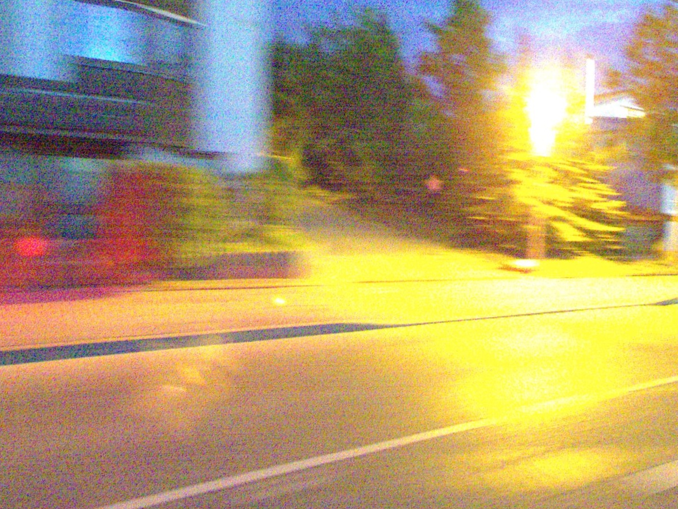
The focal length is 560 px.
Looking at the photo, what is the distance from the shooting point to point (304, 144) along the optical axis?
88.0 feet

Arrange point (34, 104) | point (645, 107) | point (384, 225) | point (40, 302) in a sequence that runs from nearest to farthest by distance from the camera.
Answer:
point (40, 302)
point (34, 104)
point (645, 107)
point (384, 225)

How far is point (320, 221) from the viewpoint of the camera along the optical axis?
64.3ft

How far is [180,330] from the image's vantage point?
23.2 feet

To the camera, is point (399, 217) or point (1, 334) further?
point (399, 217)

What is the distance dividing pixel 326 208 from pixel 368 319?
15626 millimetres

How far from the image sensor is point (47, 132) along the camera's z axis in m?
9.64

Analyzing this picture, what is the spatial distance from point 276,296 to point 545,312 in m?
4.75

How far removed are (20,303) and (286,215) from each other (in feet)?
16.7

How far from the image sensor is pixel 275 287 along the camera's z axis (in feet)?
34.0

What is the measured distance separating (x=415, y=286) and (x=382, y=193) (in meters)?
11.2

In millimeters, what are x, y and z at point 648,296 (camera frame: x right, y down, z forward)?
(6634, 877, 11600)

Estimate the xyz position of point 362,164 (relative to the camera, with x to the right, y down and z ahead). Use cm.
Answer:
(105, -374, 2411)

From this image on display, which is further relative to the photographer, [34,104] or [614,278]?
[614,278]

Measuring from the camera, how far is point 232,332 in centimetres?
719

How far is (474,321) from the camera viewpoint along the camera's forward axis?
8808 mm

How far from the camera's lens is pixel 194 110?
11.8 m

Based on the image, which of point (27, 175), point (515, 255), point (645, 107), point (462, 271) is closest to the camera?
point (27, 175)

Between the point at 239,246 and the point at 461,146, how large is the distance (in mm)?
9402

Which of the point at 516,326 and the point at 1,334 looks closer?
the point at 1,334

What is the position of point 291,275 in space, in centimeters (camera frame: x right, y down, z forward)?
(-90, 40, 1092)

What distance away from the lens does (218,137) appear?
12.2 meters

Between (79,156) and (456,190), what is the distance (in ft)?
37.6
